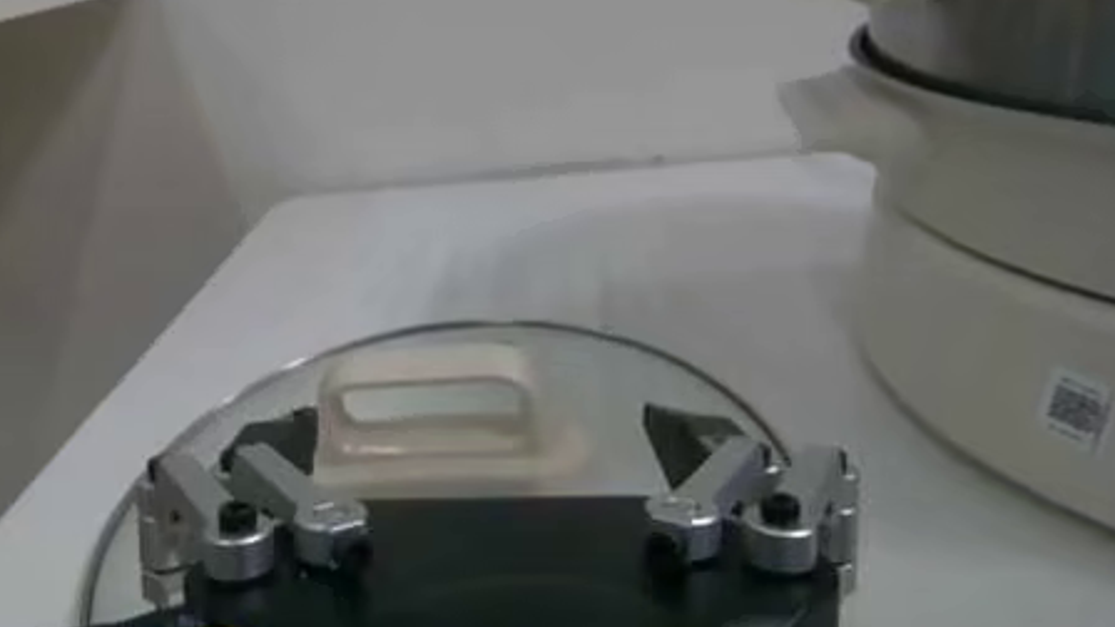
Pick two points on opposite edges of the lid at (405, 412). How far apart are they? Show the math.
Physical span ≈ 26.2 cm
Opposite edges: (202, 418), (744, 403)
Apparent span = √((744 - 202)² + (418 - 403)²) = 542 px
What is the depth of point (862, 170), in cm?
60.7
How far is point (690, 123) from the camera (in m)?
0.67
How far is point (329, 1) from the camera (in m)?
0.67
